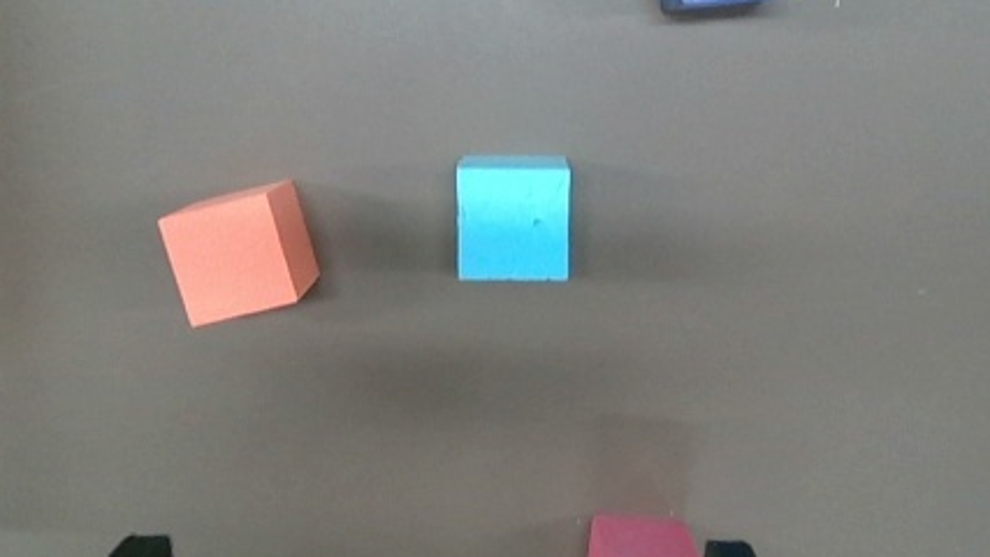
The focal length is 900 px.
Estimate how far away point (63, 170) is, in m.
0.52
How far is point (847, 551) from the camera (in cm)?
56.9
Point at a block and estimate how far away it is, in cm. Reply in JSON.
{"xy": [242, 256], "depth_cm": 46.7}
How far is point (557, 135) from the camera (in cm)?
51.9
